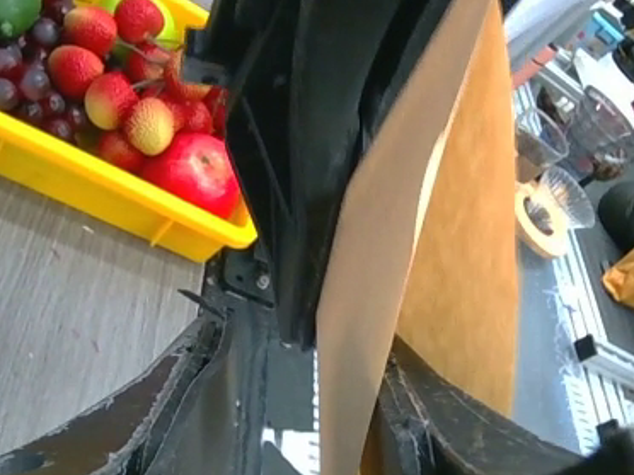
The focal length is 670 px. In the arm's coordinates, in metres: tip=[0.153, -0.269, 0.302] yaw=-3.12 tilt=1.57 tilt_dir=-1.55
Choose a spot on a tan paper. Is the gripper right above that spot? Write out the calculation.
Tan paper: at (445, 138)
Going straight down, the gripper lands at: (293, 333)
Offset right in the picture ≈ -0.008 m (measured in the arm's xy plane; from this camera angle, the point appears right of the landing spot)
Offset up in the picture ≈ 0.004 m
Picture right, in the arm's axes = (cos(yaw), sin(yaw)) = (cos(-3.12), sin(-3.12)) = (-1.000, -0.022)
Picture up, in the arm's axes = (-sin(yaw), cos(yaw)) = (0.022, -1.000)
Move = offset right × picture right + offset up × picture up = -0.008 × (-1.000, -0.022) + 0.004 × (0.022, -1.000) = (0.008, -0.004) m
Target = tip + move = (0.153, -0.269) + (0.008, -0.004) = (0.161, -0.273) m
Distance to move = √(0.008² + (-0.004)²) = 0.009 m
Lined up (within 0.02 m)? 0.009 < 0.02, so yes
